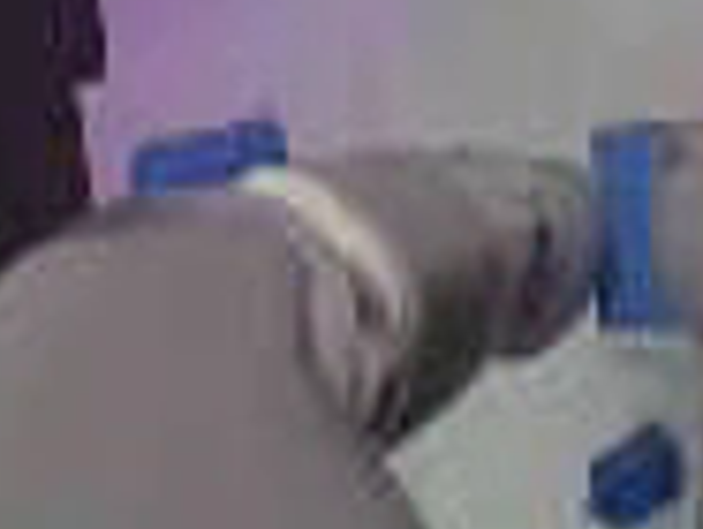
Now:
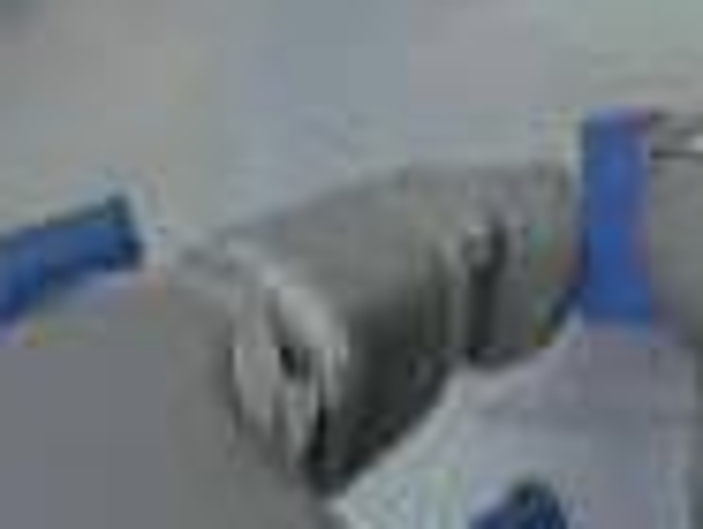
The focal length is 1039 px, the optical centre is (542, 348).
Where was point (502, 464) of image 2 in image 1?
[609, 412]
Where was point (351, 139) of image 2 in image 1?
[508, 85]
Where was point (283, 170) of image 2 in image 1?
[438, 108]
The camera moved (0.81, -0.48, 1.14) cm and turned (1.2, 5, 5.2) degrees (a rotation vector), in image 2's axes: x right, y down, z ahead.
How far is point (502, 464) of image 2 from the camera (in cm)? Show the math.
In image 1: (609, 412)
Lens distortion: too large to triangulate
Depth: about 19.8 cm
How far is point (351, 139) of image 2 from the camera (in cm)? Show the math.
In image 1: (508, 85)
Lens distortion: too large to triangulate
Depth: about 19.6 cm
